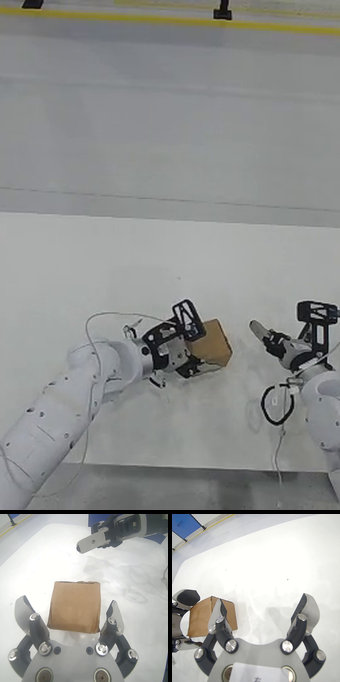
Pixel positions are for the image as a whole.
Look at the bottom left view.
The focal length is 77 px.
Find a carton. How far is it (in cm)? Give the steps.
Location: (75, 607)
Opposite edges: (50, 606), (100, 608)
Apparent size = sqrt((100 - 50)**2 + (608 - 606)**2) = 50 px
Real size ~ 7.9 cm
Distance = focal length * real size / apparent size = 77 * 7.9 / 50 = 12.2 cm
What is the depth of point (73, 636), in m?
0.175
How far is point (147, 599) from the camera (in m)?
0.194
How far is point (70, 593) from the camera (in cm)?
12.7
